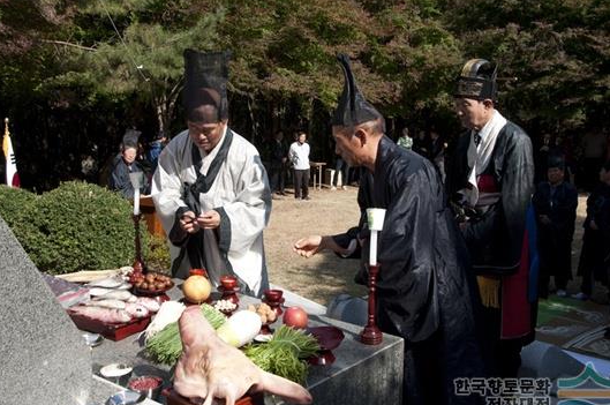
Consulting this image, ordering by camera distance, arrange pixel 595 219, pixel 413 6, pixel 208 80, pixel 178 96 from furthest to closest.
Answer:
pixel 413 6 → pixel 178 96 → pixel 595 219 → pixel 208 80

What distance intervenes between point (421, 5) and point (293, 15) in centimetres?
727

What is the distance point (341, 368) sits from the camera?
2859 mm

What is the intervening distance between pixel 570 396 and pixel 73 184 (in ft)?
17.2

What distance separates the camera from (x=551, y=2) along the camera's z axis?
17.7 meters

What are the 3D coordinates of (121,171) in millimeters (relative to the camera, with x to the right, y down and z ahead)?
(-2531, -430, 8769)

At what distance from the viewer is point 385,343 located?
3.15 meters

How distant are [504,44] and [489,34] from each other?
19.4 inches

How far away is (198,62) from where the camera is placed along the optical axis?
13.0ft

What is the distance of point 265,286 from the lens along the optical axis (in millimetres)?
4462

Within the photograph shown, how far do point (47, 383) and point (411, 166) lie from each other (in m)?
1.91

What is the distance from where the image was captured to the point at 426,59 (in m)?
17.0

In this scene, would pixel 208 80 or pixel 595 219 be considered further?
pixel 595 219

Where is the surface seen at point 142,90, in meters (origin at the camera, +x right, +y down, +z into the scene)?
(-2.90, -2.00, 11.34)

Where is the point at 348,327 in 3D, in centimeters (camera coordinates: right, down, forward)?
(23, 66, 343)

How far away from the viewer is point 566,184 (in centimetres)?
773

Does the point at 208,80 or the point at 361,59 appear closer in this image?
the point at 208,80

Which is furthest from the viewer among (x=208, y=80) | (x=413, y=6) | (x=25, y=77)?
(x=413, y=6)

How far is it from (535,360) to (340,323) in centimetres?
222

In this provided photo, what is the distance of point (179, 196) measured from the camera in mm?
4183

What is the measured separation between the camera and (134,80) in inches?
416

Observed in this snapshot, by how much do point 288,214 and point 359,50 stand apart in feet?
14.0
